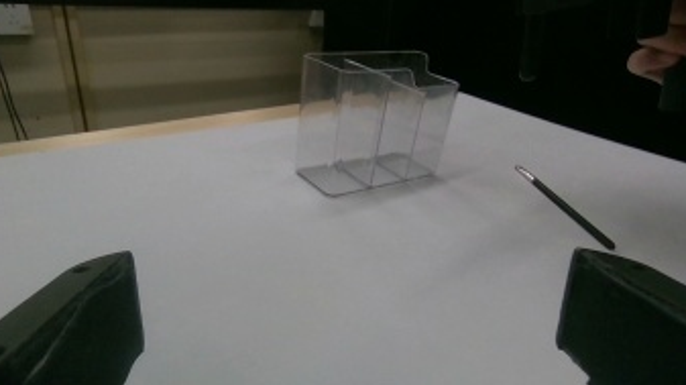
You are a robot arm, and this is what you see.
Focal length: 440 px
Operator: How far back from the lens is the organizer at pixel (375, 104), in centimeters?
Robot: 33.5 centimeters or so.
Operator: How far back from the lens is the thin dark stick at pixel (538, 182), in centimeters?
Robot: 41.6 centimeters or so.
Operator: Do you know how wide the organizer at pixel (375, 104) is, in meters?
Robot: I'd put it at 0.131 meters.
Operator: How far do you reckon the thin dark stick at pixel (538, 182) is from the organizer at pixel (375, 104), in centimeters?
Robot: My estimate is 19.2 centimeters.
